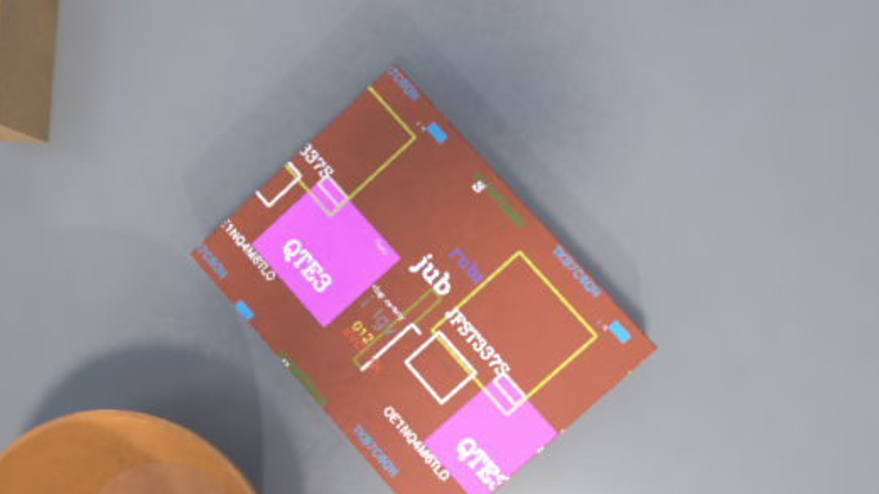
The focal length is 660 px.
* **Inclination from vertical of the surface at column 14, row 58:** 0 degrees
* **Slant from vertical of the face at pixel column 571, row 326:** 90 degrees
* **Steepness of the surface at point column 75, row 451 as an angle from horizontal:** 55 degrees
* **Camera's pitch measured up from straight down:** 9 degrees
